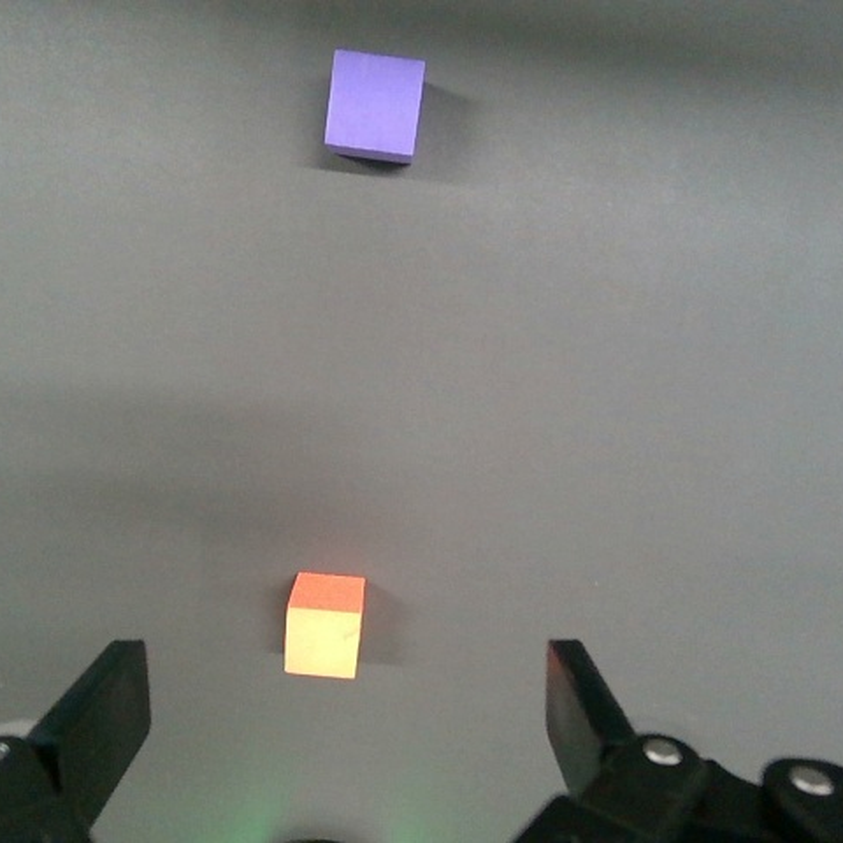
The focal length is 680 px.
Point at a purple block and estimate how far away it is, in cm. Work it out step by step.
Position in the image: (376, 88)
Endpoints: (328, 101), (419, 112)
Size in the image = √((419 - 328)² + (112 - 101)²) = 92 px
True size ≈ 6.2 cm
Depth = focal length · true size / size in the image = 680 · 6.2 / 92 = 45.8 cm
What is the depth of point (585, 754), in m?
0.119
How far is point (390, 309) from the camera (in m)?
0.548
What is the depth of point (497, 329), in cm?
54.8
